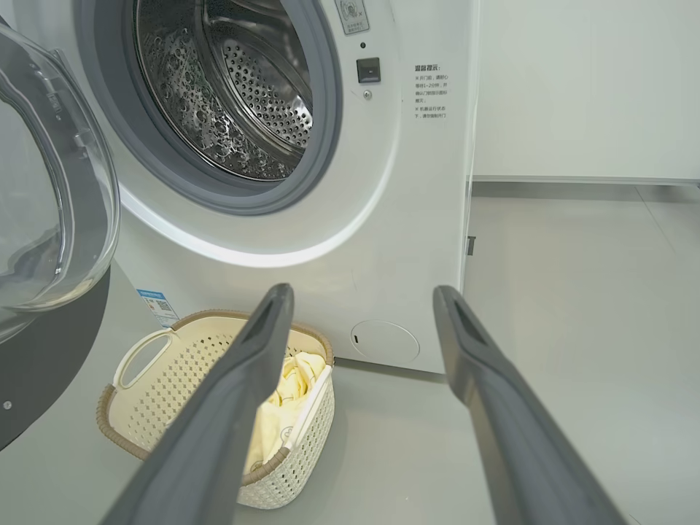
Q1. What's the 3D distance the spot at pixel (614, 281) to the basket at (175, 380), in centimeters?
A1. 79.5cm

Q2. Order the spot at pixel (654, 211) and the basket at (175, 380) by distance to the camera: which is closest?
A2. the basket at (175, 380)

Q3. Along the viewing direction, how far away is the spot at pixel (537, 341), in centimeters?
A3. 60.1cm

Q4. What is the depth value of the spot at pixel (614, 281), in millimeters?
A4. 689mm

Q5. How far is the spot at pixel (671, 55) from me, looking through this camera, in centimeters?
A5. 69.1cm

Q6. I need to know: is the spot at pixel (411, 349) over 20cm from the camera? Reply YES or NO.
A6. YES

